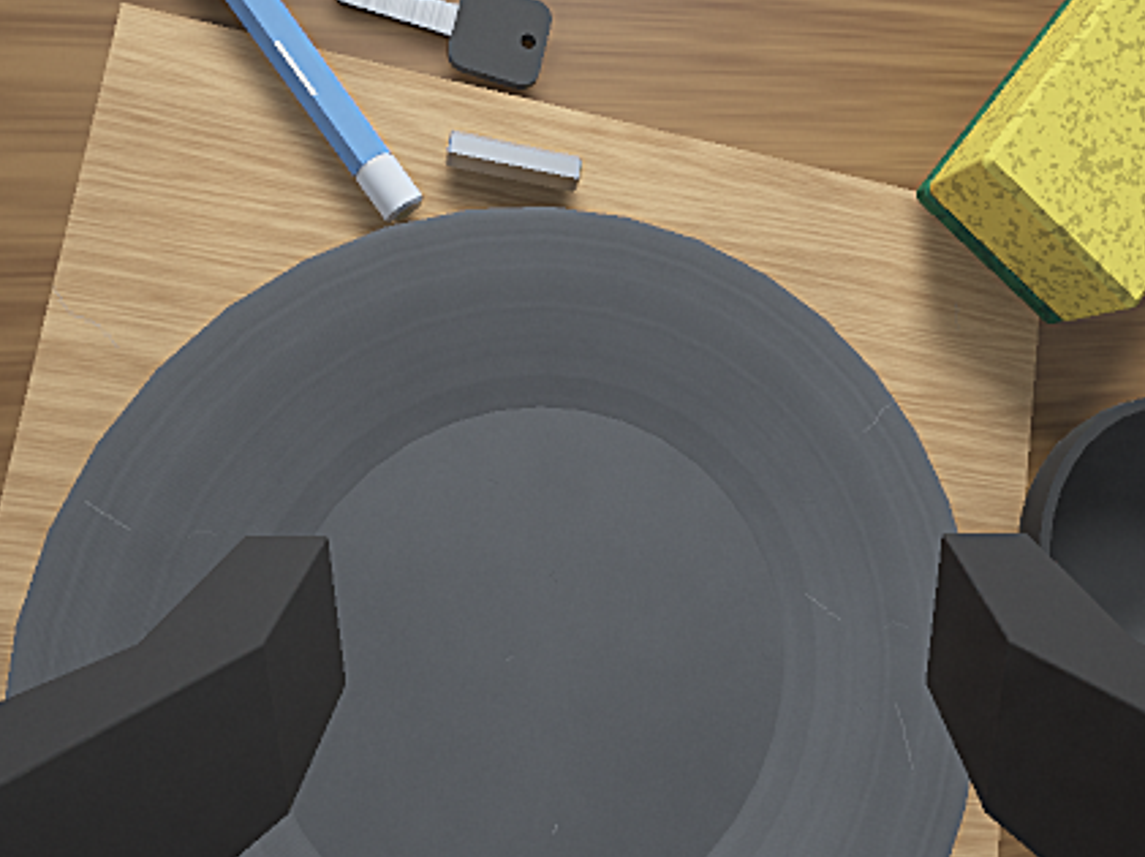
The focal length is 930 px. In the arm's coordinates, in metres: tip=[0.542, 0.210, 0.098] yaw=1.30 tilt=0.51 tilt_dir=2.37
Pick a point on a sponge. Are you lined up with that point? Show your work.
Sponge: at (1102, 142)
Where the gripper would land: (492, 523)
Offset right in the picture ≈ 0.156 m
Offset up in the picture ≈ 0.096 m
Picture right, in the arm's axes = (cos(yaw), sin(yaw)) = (cos(1.30), sin(1.30)) = (0.267, 0.964)
Picture up, in the arm's axes = (-sin(yaw), cos(yaw)) = (-0.964, 0.267)
Move = offset right · picture right + offset up · picture up = 0.156 · (0.267, 0.964) + 0.096 · (-0.964, 0.267) = (-0.051, 0.176) m
Goal = tip + move = (0.542, 0.210) + (-0.051, 0.176) = (0.491, 0.386) m
Distance to move = √((-0.051)² + 0.176²) = 0.183 m
Lined up (within 0.02 m)? 0.183 ≥ 0.02, so no
